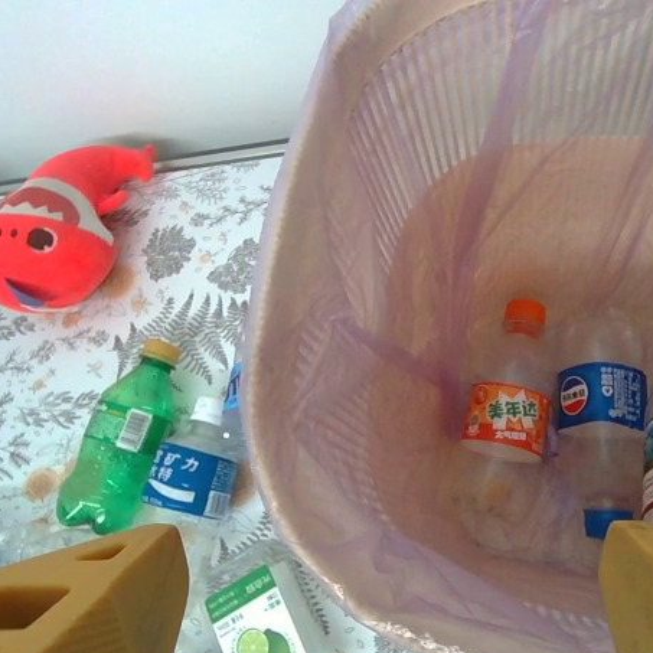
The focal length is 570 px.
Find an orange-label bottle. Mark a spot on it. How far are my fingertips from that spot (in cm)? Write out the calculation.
Where the fingertips would meet: at (394, 551), depth: about 9.4 cm
Orange-label bottle: at (509, 414), depth: about 38.2 cm
Ahead = object depth - fingertip depth = 38.2 - 9.4 = 28.8 cm
Right of the fingertips: about 7.9 cm
Down from the fingertips: about 1.3 cm
Straight-line distance = sqrt(ahead^2 + right^2 + down^2) = sqrt(28.8^2 + 7.9^2 + 1.3^2) = 29.9 cm
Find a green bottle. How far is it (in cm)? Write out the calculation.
Location: (134, 411)
Edges: (88, 523), (166, 344)
Apparent size = sqrt((166 - 88)^2 + (523 - 344)^2) = 195 px
Physical size: about 15.3 cm
Depth = focal length * physical size / apparent size = 570 * 15.3 / 195 = 44.7 cm
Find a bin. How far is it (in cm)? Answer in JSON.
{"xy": [640, 157], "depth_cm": 28.6}
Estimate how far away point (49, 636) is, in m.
0.060
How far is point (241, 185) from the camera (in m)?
0.582
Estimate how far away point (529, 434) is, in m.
0.382
